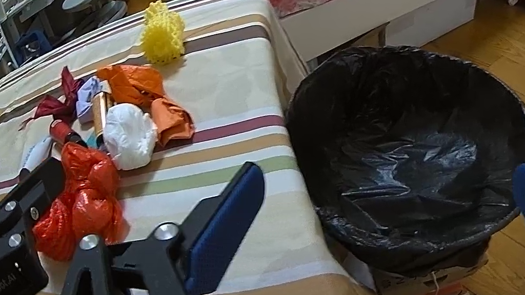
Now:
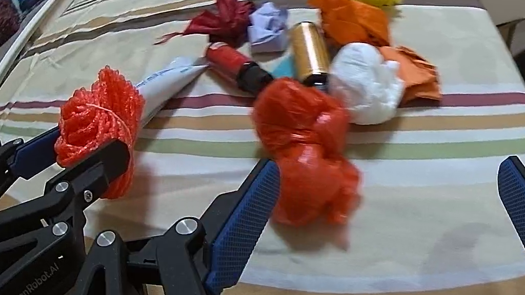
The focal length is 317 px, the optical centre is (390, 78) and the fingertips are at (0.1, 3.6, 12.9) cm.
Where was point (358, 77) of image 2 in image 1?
[112, 133]
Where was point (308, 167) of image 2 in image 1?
[83, 208]
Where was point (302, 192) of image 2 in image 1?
[81, 227]
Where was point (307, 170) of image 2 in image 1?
[82, 210]
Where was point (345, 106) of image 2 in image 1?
[110, 157]
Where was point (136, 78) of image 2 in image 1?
[18, 160]
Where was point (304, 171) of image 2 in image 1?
[80, 211]
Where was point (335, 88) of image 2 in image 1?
[105, 144]
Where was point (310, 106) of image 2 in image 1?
[82, 162]
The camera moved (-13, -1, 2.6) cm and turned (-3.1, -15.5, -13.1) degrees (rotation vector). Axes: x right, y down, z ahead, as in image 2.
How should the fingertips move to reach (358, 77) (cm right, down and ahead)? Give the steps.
Same point in image 1: (112, 133)
Lens distortion: too large to triangulate
Estimated depth ~ 17.4 cm
Right of the camera = (x - centre x) * depth / focal length = (358 - 390) * 17.4 / 317 = -1.8 cm
Down from the camera = (y - centre y) * depth / focal length = (77 - 78) * 17.4 / 317 = -0.1 cm
From the fingertips = (right, down, depth) - fingertips = (-1.8, -0.1, 17.4) - (0.1, 3.6, 12.9) = (-1.9, -3.7, 4.5) cm
Between the fingers? no
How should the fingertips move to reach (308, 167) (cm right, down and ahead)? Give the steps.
Same point in image 1: (83, 208)
Lens distortion: too large to triangulate
Estimated depth ~ 13.8 cm
Right of the camera ~ -3.7 cm
Down from the camera ~ 4.1 cm
From the fingertips = (right, down, depth) - fingertips = (-3.7, 4.1, 13.8) - (0.1, 3.6, 12.9) = (-3.8, 0.5, 0.9) cm
Between the fingers? maybe
